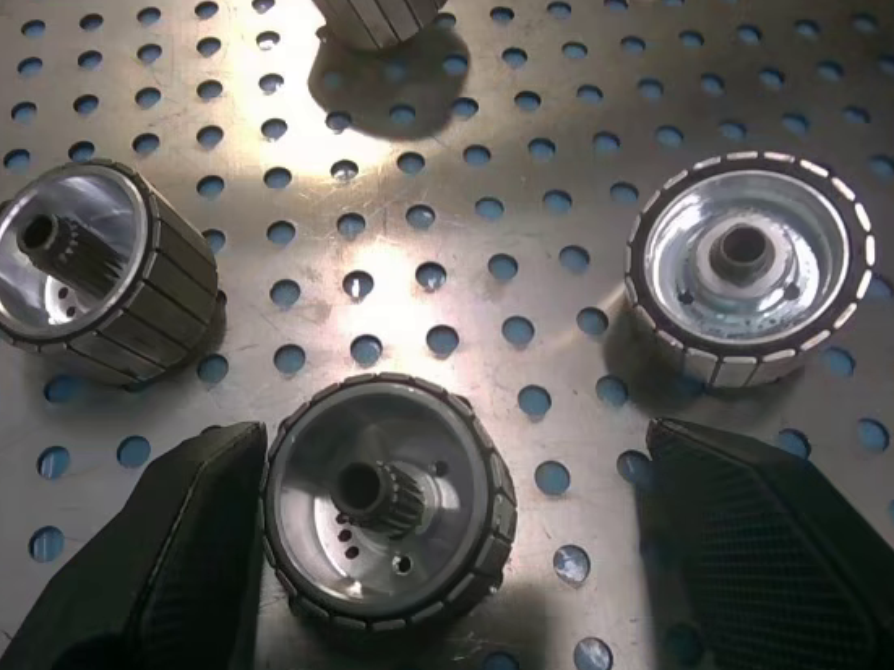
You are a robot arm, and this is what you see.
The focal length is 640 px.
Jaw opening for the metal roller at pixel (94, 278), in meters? ~0.041m.
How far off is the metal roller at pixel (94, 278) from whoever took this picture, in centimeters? ~10.9cm.
